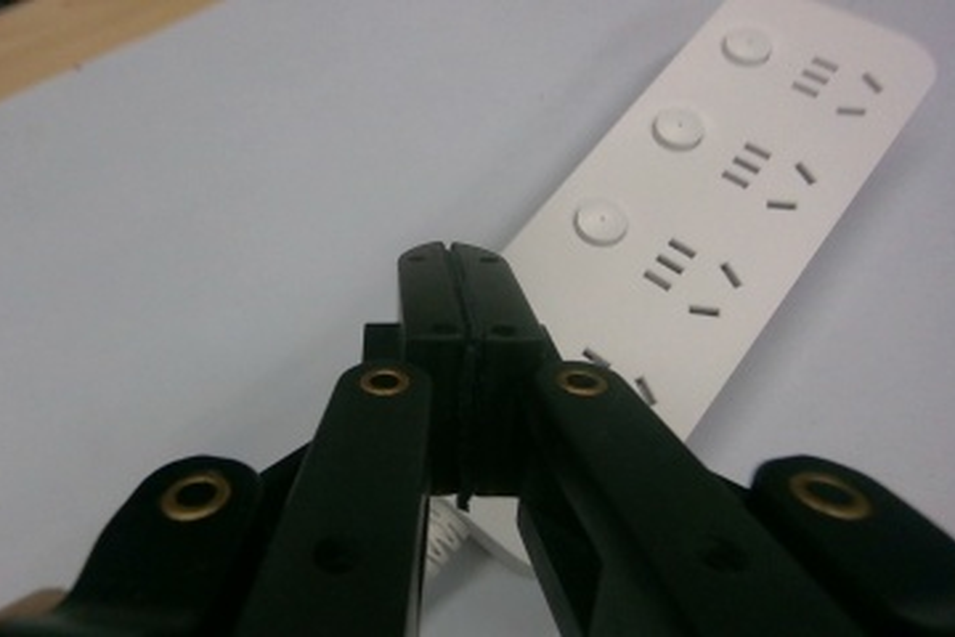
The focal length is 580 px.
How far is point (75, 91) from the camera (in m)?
0.268
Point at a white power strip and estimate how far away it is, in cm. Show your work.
Position in the image: (661, 253)
Endpoints: (622, 119), (814, 252)
Size in the image = √((814 - 622)² + (252 - 119)²) = 234 px
Physical size ≈ 6.9 cm
Distance from the camera = focal length · physical size / size in the image = 580 · 6.9 / 234 = 17.1 cm
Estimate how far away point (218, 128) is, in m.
0.247
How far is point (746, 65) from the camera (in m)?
0.189
